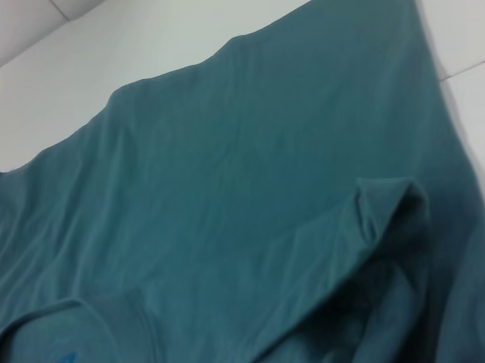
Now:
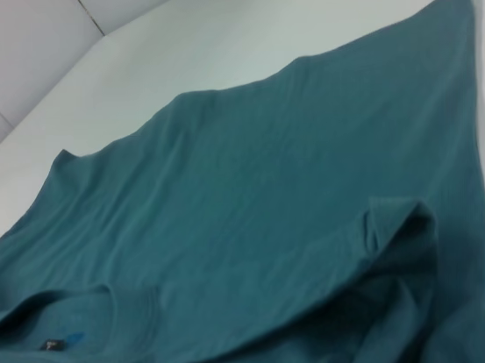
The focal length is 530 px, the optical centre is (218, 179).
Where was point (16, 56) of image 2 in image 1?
out of view
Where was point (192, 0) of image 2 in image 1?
[43, 60]
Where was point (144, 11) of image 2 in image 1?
out of view
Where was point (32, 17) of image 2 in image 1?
out of view
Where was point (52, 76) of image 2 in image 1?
out of view
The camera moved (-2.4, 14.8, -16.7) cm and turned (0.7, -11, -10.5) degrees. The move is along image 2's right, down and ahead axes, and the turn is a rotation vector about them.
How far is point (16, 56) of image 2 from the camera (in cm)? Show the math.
Same point in image 1: out of view, so can't triangulate
Depth by eye ≈ 120.1 cm
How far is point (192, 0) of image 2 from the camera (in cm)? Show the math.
Same point in image 1: (43, 60)
Lens distortion: small
Without the rotation = (43, 60) rotated by (-0.7, 11, 10.5) degrees = (173, 52)
Parallax in y = 52 − 0 = 52 px
Pixels from centre = 52 − 179 = -127 px
Depth = (focal length × move down − pixels from centre × move ahead) / parallax = (530 × 14.8 − (-127) × (-16.7)) / 52 = (7844 − 2120.9) / 52 = 5723.1 / 52 = 110.1 cm
